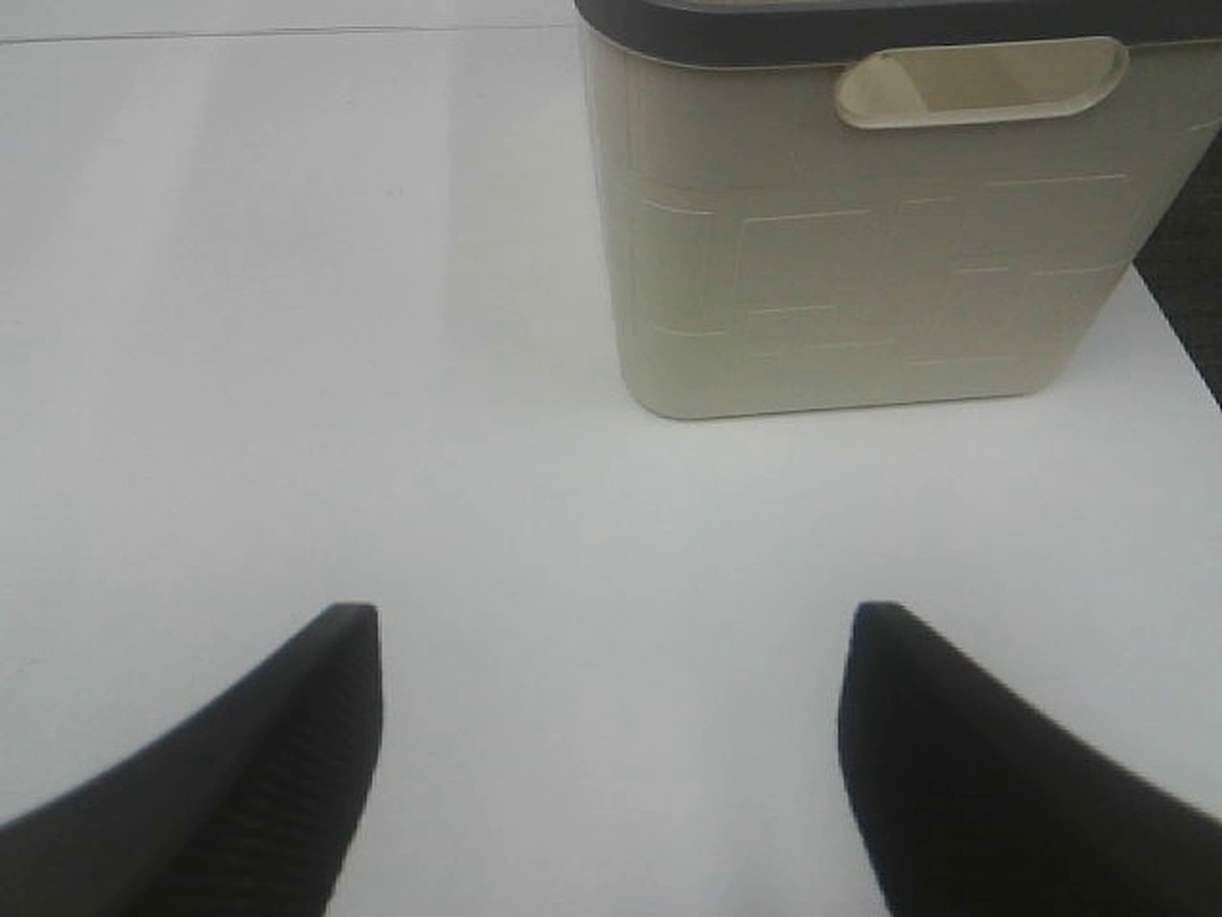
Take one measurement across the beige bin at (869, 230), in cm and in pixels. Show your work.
Real span ≈ 20.9 cm
Edges: (600, 210), (1165, 210)
Apparent span = 1165 - 600 = 565 px
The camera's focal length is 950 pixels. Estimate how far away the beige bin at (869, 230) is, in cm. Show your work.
Depth = focal length * real span / apparent span = 950 * 20.9 / 565 = 35.1 cm
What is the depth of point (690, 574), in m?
0.412
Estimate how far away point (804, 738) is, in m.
0.364
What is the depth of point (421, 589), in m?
0.405
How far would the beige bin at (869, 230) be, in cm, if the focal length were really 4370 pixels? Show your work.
Depth = focal length * real span / apparent span = 4370 * 20.9 / 565 = 161.7 cm
